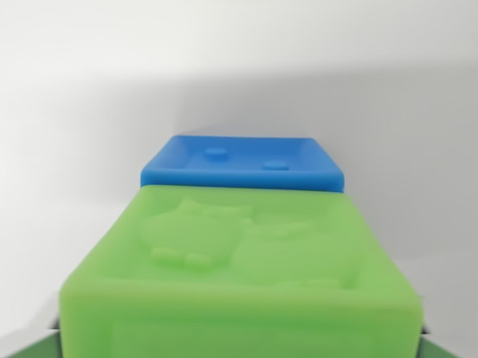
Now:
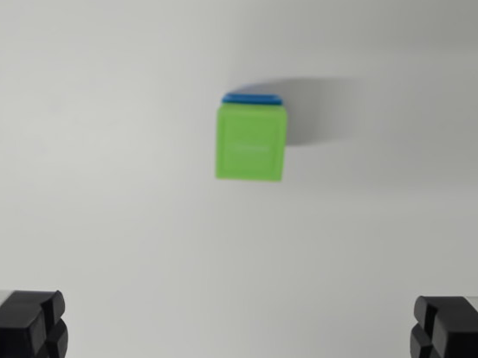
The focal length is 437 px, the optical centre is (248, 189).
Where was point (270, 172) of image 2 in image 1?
out of view
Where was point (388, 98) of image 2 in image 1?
out of view
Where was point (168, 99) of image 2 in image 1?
[23, 153]
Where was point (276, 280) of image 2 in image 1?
out of view
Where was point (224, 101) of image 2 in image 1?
[150, 183]
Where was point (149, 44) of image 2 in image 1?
out of view
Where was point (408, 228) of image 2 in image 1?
out of view
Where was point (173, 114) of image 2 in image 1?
[41, 190]
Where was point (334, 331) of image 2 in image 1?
out of view
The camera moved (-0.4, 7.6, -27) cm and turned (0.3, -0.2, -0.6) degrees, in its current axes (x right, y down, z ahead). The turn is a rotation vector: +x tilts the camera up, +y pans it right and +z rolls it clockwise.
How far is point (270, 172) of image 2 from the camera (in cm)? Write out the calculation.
In image 1: out of view, so can't triangulate
Depth ≈ 34.6 cm
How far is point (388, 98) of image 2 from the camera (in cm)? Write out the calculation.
In image 1: out of view, so can't triangulate
Depth ≈ 43.1 cm
